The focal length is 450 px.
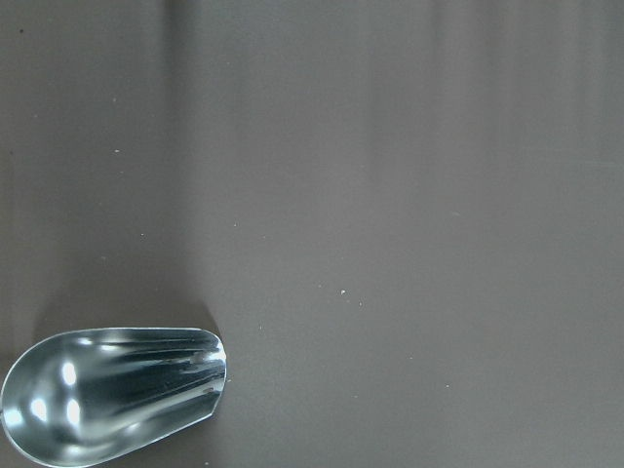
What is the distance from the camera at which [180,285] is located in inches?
13.75

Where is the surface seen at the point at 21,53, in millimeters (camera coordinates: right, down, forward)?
(-209, -129, 322)

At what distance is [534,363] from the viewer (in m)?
0.386

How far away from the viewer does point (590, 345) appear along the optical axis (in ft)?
1.280

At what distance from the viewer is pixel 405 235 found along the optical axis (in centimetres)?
36.4

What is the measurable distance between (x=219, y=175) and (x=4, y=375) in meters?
0.223

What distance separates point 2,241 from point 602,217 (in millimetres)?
477

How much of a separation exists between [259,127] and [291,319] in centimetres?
15.3

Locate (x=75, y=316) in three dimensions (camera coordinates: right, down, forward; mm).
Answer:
(-181, 64, 343)

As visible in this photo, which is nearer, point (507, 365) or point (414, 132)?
point (414, 132)

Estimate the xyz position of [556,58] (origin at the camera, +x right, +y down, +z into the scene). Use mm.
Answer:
(197, -142, 364)

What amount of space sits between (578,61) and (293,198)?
0.258 m

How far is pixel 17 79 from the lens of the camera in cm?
32.4

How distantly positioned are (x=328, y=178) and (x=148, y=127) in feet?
0.460

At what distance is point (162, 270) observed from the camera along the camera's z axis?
347mm

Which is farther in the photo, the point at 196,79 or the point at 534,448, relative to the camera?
the point at 534,448

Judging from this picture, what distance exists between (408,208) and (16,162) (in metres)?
0.297

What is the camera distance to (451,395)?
381mm

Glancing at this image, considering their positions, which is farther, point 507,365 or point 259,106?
point 507,365

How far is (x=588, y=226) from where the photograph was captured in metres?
0.380

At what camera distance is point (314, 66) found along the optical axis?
0.345m
